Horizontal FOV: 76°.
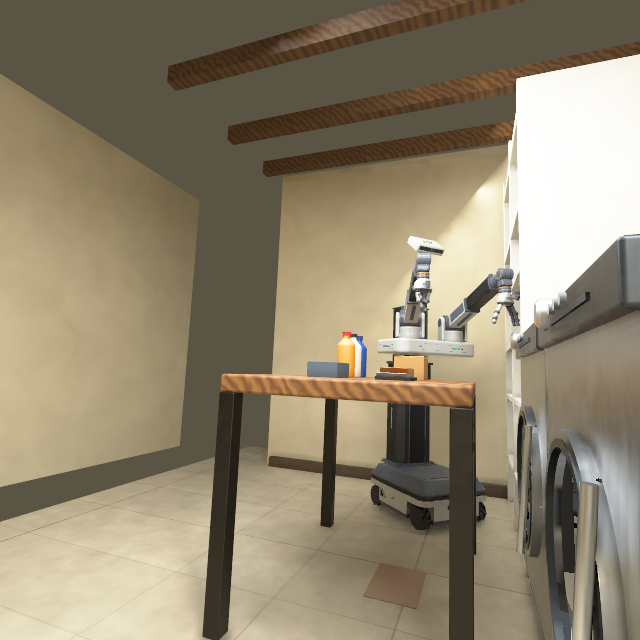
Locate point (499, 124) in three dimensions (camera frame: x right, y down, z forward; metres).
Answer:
(1.285, -1.400, 2.938)

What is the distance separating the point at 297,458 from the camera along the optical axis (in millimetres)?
3566

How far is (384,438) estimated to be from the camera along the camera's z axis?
3.323 meters

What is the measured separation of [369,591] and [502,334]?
7.052 feet

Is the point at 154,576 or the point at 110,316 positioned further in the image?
the point at 110,316

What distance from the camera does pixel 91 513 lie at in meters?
2.293

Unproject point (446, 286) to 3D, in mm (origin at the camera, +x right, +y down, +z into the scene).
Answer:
(1019, -270, 3304)

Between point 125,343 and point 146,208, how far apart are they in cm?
129.4

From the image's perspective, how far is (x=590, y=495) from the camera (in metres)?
0.570

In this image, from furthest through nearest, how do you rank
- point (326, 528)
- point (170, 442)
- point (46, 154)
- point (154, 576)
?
point (170, 442) > point (46, 154) > point (326, 528) > point (154, 576)

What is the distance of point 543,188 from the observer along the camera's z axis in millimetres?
1931

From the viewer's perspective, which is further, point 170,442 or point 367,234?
point 170,442

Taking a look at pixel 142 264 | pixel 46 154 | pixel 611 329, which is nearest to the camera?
pixel 611 329

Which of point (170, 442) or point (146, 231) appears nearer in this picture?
point (146, 231)

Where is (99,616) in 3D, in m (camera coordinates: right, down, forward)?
(-0.736, 0.989, 1.369)

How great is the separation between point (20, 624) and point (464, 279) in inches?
123.96

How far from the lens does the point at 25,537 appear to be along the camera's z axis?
6.398 feet

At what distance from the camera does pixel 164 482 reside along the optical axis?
116.32 inches

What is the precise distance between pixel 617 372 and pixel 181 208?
442.2 centimetres

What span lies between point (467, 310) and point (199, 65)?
214.4 centimetres

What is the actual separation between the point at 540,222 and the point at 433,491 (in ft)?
4.914

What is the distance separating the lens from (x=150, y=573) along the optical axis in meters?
1.664

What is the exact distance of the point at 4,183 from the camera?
272.9cm
